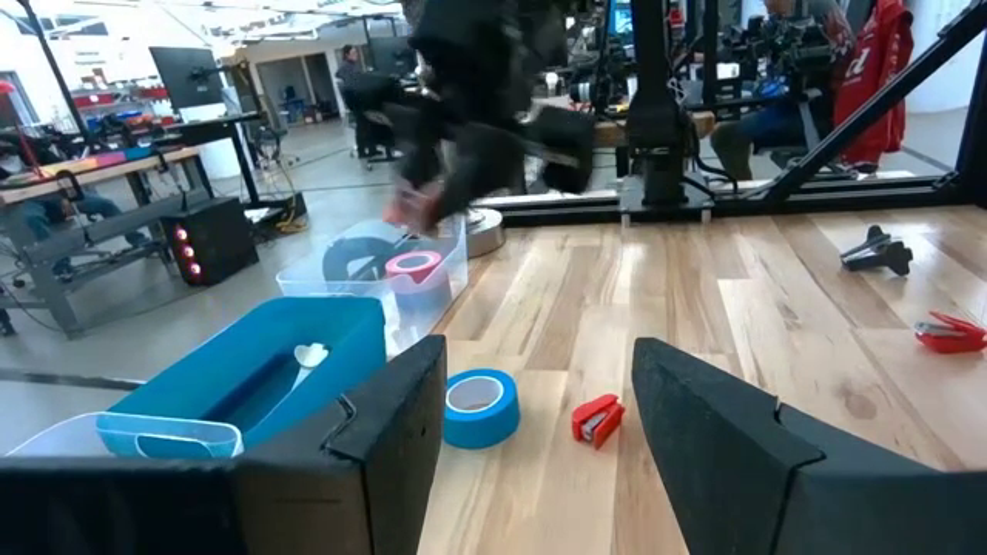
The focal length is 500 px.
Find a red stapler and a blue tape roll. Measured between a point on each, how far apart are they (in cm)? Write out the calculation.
Red stapler: pixel (597, 415), depth ≈ 35.0 cm
Blue tape roll: pixel (481, 390), depth ≈ 38.0 cm
Offset across the image ≈ 8.3 cm
Depth offset = 38.0 − 35.0 = 3.0 cm
Total distance = √(offset across the image² + depth offset²) = √(8.3² + 3.0²) = 8.8 cm
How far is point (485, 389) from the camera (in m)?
0.38
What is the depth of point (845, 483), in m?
0.05
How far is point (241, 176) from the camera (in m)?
4.43
